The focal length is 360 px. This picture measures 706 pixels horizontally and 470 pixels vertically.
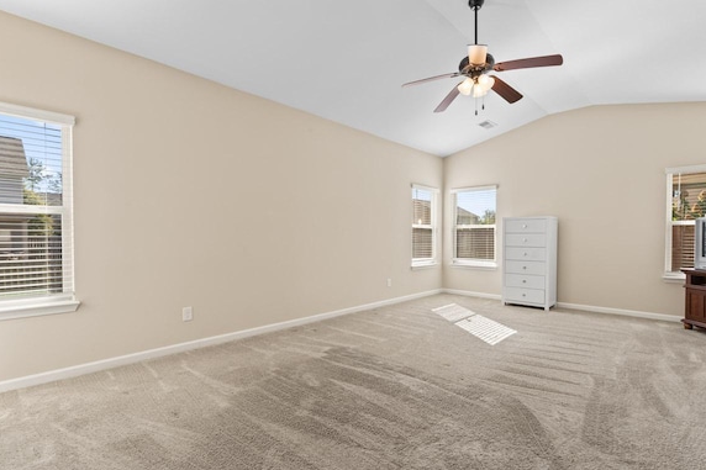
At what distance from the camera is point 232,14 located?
2818 millimetres

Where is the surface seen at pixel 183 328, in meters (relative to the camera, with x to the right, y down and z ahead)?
(-1.63, 0.91, 3.48)

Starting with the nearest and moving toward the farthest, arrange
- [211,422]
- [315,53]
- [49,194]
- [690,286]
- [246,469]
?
[246,469] → [211,422] → [49,194] → [315,53] → [690,286]

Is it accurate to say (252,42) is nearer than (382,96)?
Yes

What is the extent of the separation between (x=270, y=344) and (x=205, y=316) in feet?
2.34

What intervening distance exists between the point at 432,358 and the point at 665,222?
3.88m

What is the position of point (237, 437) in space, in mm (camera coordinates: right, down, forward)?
(-643, 1133, 1991)

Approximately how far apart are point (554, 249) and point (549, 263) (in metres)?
0.31

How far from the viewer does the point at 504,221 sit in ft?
18.6

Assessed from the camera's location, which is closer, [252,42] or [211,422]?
[211,422]

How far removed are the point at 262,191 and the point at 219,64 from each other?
4.28 feet

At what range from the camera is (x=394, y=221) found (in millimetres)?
5875

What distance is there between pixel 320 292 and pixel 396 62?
9.40ft

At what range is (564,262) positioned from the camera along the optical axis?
5453 millimetres

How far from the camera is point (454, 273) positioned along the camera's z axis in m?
6.76

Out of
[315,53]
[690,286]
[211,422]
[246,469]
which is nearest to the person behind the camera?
[246,469]

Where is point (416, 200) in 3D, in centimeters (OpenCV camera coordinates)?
(114, -61, 639)

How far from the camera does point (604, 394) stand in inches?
97.8

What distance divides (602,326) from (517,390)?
2594 mm

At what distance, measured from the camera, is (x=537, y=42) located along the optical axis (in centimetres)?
345

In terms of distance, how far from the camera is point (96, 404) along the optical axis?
241 cm

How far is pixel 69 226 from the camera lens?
288 centimetres

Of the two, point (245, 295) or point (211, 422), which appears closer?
point (211, 422)
